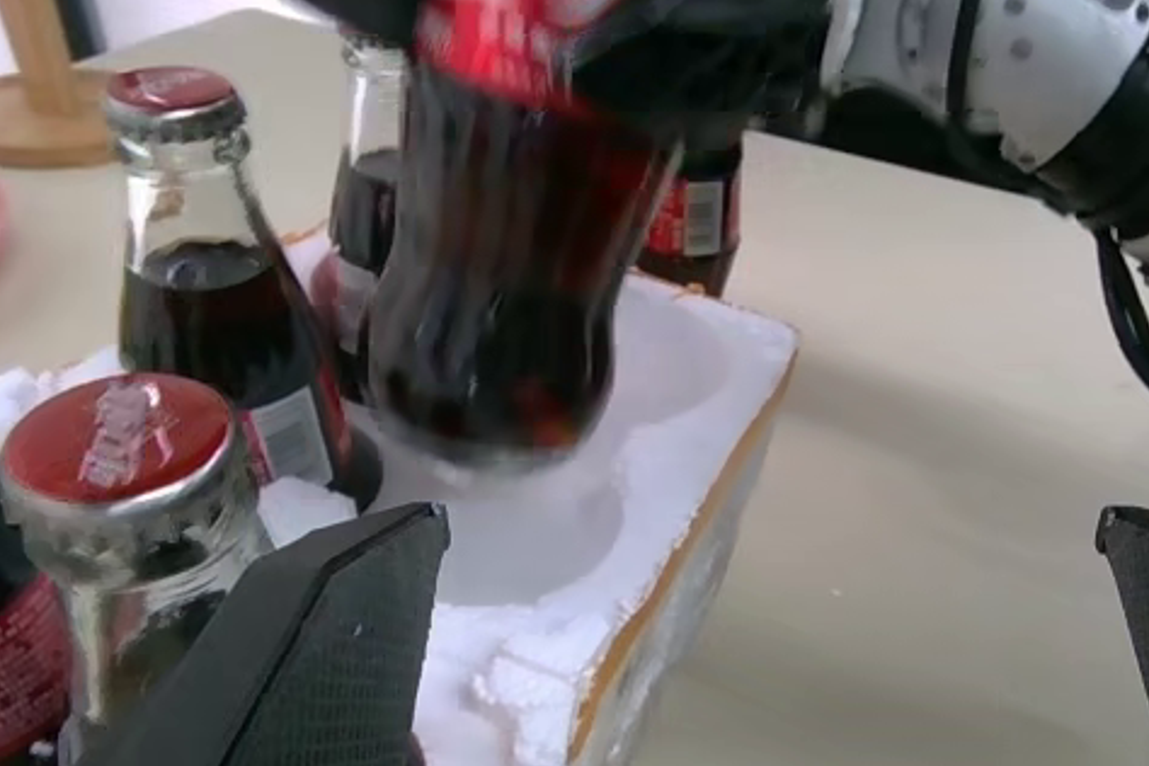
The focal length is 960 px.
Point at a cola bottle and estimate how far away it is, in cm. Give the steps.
Position in the image: (216, 313)
Edges: (119, 338), (290, 271)
Span in the image = sqrt((290 - 119)**2 + (338 - 271)**2) = 184 px
Real span ~ 4.5 cm
Distance from the camera = focal length * real span / span in the image = 960 * 4.5 / 184 = 23.5 cm
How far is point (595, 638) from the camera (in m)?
0.214
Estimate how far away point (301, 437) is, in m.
0.253
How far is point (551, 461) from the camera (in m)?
0.222
